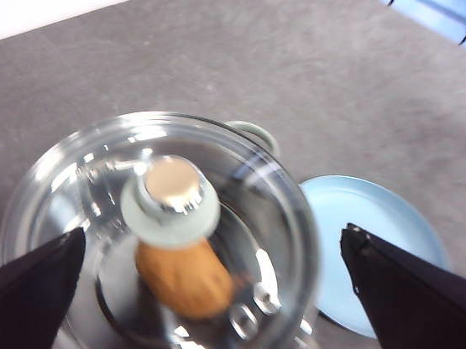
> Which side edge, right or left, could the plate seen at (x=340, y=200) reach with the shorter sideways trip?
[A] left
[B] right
B
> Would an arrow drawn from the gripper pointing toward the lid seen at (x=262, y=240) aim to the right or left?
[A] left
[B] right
B
